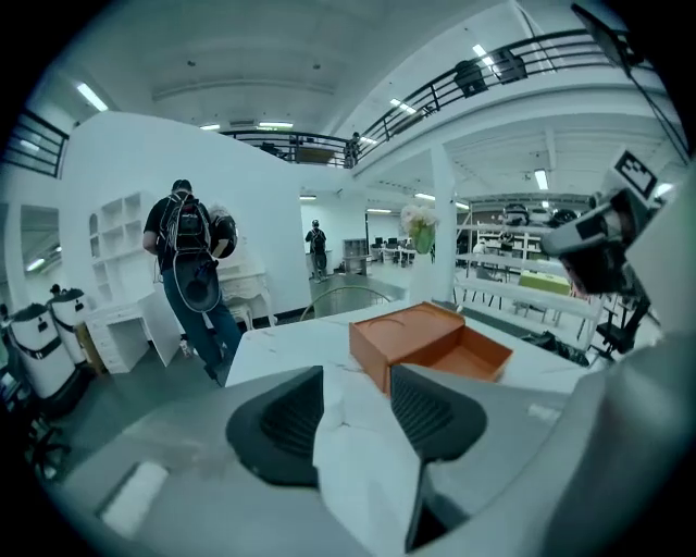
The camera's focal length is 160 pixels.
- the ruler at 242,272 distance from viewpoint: not in this picture
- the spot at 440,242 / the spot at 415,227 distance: 210.0 cm
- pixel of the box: 419,337
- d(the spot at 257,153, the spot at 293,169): 50.0 cm
